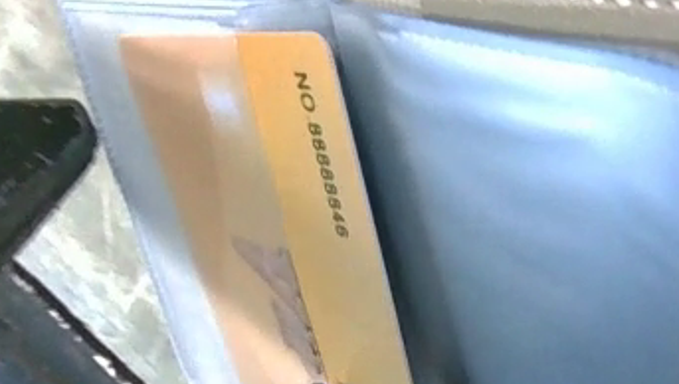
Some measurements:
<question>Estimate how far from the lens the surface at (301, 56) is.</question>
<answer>12.1 centimeters</answer>
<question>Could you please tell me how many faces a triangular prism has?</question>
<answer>A triangular prism has five faces.</answer>
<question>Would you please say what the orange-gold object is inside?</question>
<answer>A clear plastic sleeve.</answer>
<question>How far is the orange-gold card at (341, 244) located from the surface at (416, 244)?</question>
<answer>1.3 centimeters</answer>
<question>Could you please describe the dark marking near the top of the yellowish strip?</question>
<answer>It is a line of dark printed text that begins with "NO" and continues with a row of digits.</answer>
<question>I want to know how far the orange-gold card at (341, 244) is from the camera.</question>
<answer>13.2 centimeters</answer>
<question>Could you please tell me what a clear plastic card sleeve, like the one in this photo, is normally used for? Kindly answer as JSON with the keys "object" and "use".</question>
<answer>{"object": "clear plastic card sleeve", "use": "holding and protecting cards"}</answer>
